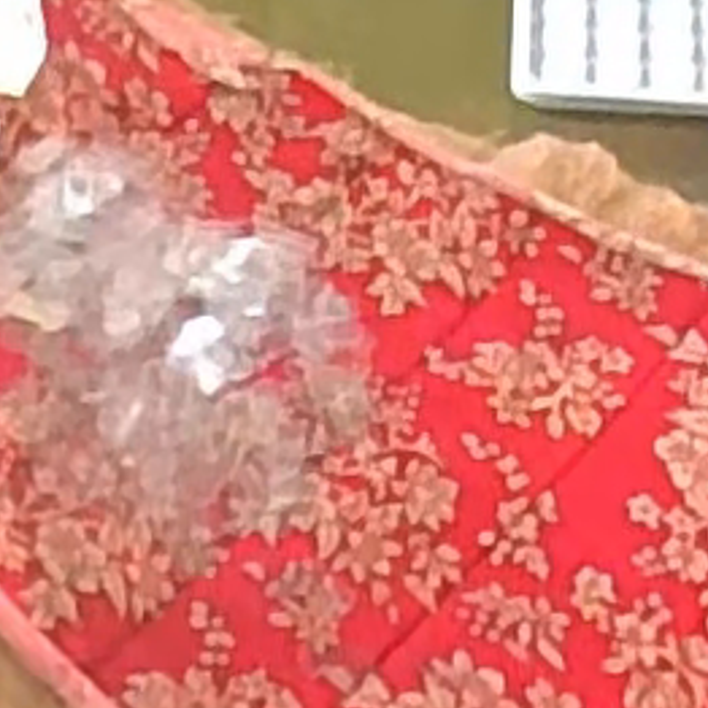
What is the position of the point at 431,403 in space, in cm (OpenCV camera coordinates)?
(2.0, 1.3, 42.1)

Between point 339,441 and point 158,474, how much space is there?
0.148ft

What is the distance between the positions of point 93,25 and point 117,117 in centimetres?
2.7

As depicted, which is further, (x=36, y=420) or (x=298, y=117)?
(x=298, y=117)

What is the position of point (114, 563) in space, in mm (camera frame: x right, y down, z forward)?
(-56, 50, 401)

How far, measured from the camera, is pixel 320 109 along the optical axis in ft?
1.533

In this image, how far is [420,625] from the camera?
0.390m

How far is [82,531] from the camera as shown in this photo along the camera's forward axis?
407mm

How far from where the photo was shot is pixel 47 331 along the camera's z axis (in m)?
0.435

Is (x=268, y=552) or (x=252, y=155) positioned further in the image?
(x=252, y=155)

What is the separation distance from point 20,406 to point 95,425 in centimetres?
2.0

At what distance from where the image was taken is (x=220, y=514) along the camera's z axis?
1.335 ft

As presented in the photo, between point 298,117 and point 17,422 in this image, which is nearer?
point 17,422

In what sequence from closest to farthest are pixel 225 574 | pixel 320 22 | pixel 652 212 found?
pixel 225 574
pixel 652 212
pixel 320 22

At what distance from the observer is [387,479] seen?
0.410m

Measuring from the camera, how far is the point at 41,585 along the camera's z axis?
399 millimetres

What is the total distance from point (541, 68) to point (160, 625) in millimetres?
198

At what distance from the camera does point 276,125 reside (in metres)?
0.466

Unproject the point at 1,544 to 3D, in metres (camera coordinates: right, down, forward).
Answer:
(-0.083, 0.045, 0.404)

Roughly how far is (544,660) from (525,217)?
0.123 m

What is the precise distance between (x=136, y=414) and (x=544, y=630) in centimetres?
11.6

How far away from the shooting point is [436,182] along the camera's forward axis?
44.8 cm

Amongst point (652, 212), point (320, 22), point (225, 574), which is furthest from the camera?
point (320, 22)
